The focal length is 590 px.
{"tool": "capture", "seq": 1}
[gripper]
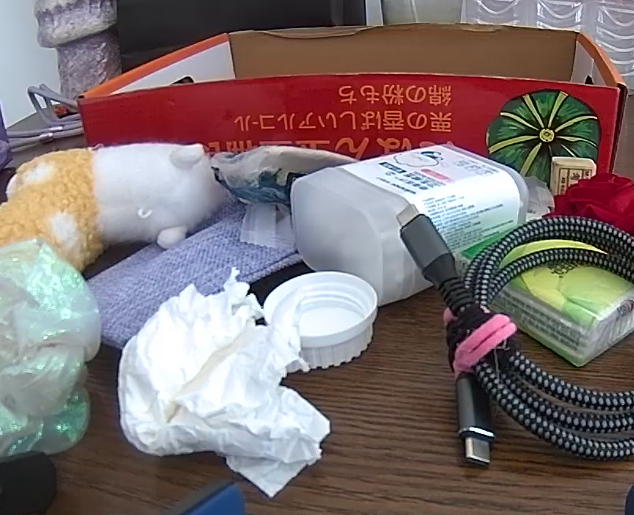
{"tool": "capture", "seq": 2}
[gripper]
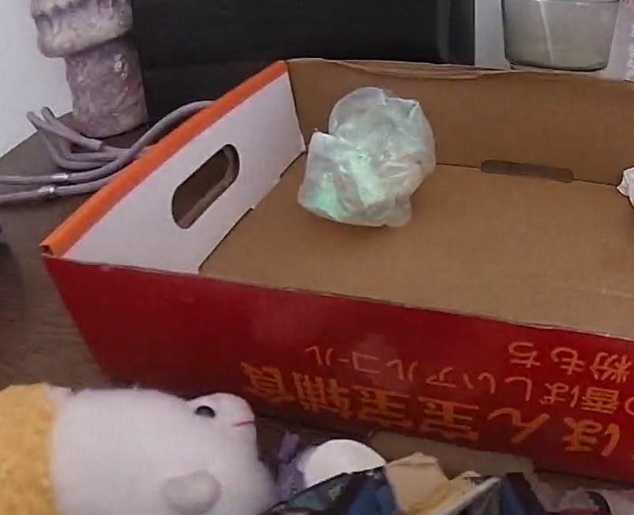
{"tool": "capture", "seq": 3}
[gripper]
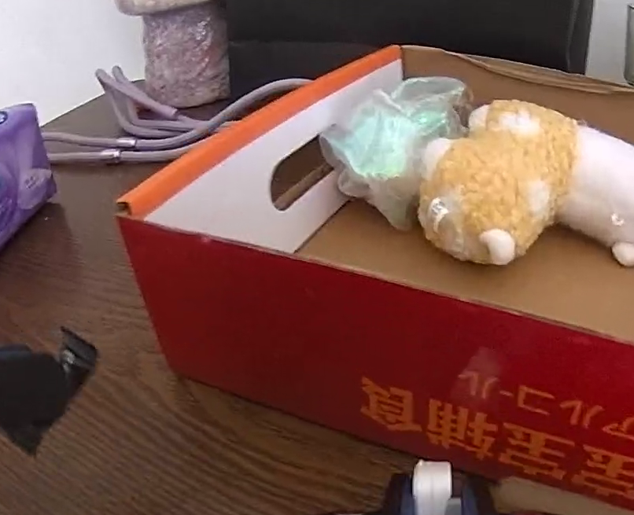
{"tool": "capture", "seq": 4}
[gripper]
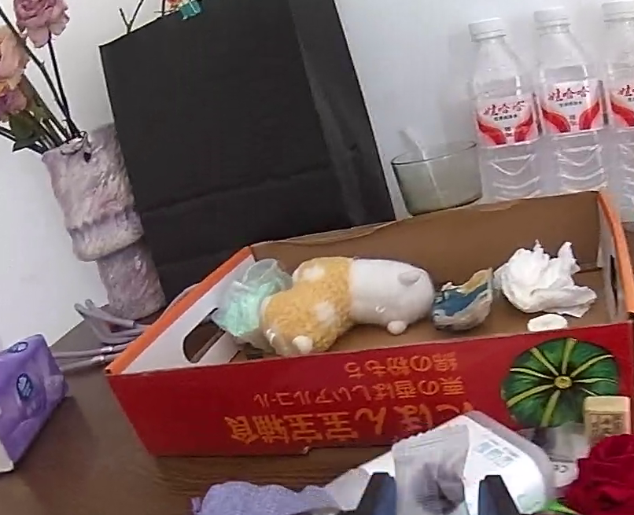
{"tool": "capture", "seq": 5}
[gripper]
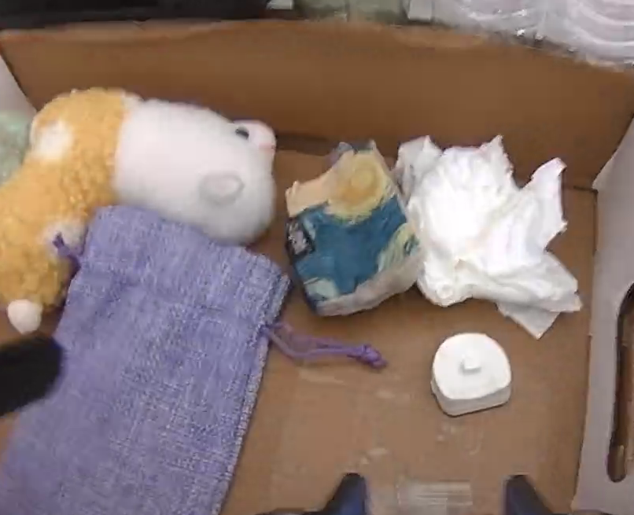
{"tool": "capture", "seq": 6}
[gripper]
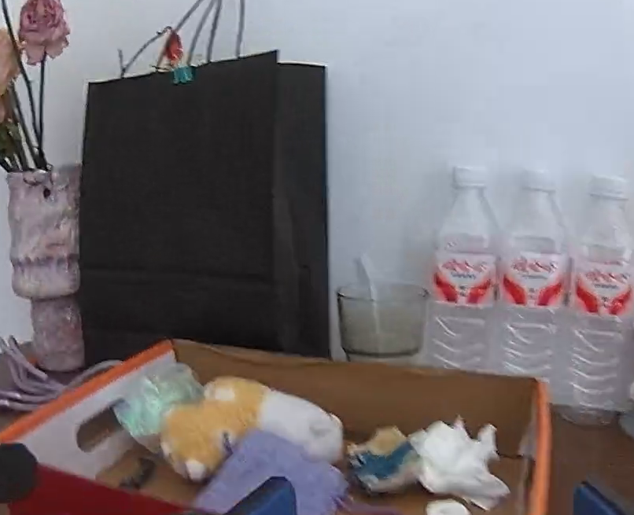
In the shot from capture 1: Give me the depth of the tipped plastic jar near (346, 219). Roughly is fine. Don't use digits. twenty-three centimetres
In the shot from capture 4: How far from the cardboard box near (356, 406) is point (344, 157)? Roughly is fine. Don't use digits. thirty centimetres
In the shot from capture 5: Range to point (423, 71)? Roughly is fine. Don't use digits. twenty-two centimetres
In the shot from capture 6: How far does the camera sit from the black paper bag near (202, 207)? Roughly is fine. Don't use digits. fifty-three centimetres
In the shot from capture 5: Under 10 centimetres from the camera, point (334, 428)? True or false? false
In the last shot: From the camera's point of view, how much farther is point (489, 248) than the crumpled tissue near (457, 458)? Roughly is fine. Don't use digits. twelve centimetres
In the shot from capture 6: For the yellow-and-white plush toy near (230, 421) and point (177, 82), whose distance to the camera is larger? point (177, 82)
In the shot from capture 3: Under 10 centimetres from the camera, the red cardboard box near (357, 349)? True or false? false
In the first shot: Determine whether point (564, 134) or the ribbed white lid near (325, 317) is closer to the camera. the ribbed white lid near (325, 317)
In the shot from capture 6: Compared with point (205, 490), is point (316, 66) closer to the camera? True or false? false
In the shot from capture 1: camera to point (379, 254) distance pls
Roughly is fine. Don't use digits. twenty-one centimetres
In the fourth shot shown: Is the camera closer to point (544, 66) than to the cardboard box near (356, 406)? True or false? false
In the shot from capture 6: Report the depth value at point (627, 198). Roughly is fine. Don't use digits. forty-eight centimetres
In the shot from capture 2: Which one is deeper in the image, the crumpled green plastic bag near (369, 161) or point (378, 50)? point (378, 50)
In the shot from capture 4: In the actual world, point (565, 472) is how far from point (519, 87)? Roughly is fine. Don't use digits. thirty-eight centimetres
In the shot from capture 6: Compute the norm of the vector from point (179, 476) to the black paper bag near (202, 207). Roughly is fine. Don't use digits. twenty-four centimetres
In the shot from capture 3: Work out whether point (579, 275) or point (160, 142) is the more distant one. point (160, 142)
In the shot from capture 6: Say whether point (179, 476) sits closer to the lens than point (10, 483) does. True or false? false
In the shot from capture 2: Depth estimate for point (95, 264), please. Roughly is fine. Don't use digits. twenty centimetres
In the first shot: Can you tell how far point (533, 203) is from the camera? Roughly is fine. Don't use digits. twenty-seven centimetres
